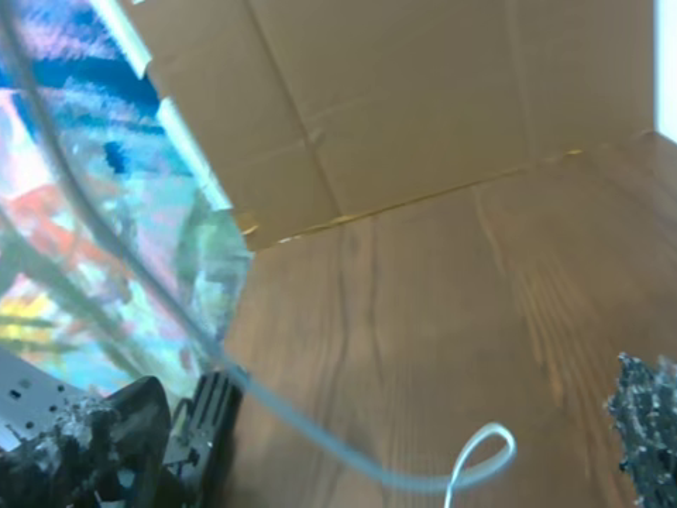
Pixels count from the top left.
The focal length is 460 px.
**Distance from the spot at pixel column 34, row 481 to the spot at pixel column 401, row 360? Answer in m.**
around 0.534 m

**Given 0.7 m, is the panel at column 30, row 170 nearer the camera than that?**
no

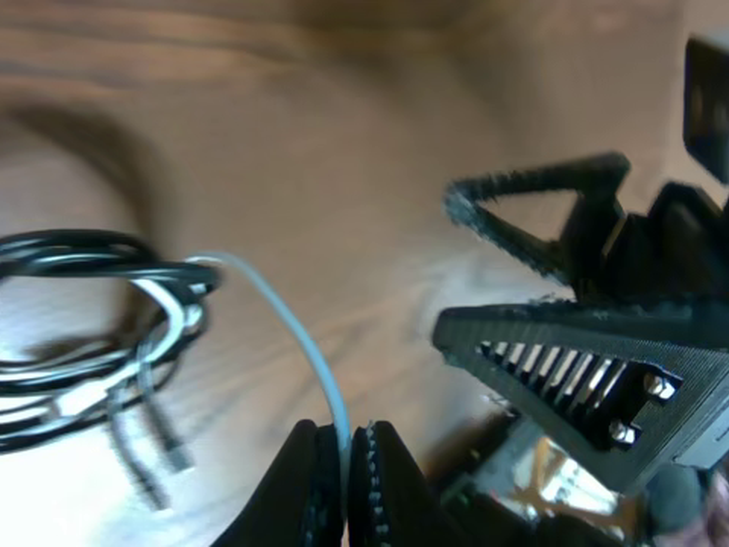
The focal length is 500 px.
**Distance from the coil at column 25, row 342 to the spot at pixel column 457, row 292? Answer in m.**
around 0.333 m

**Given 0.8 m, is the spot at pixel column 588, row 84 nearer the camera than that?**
yes

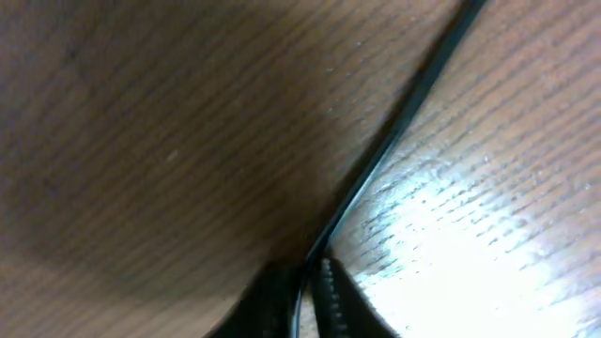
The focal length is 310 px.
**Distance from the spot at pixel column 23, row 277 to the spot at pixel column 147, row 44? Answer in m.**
around 0.086 m

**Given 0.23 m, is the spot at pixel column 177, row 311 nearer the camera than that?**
yes

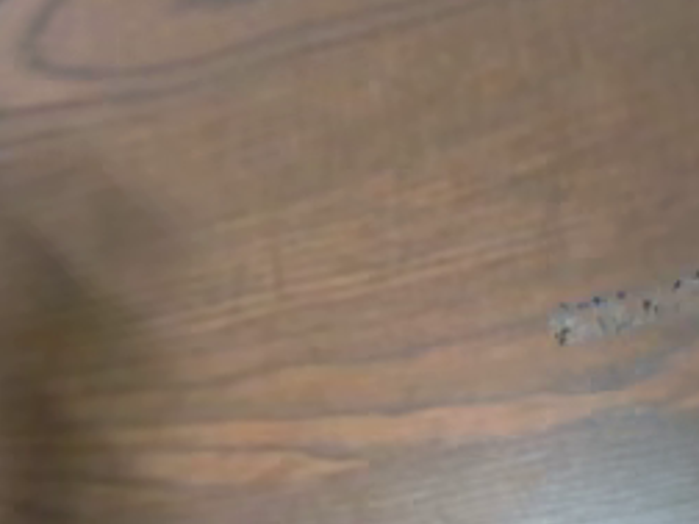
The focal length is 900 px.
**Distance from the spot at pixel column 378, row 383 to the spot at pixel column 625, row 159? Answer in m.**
around 0.152 m

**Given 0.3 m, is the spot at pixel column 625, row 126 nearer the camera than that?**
no

